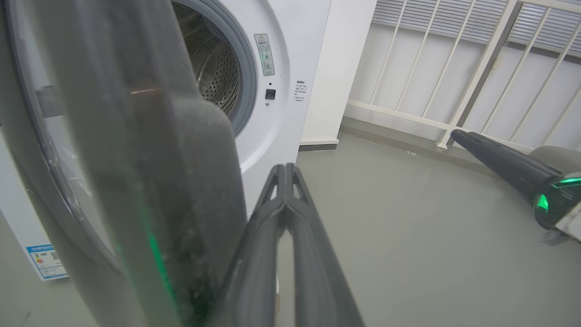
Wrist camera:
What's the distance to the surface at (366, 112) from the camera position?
1870 mm
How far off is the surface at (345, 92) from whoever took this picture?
1312 mm
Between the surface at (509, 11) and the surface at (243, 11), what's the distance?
1530 mm
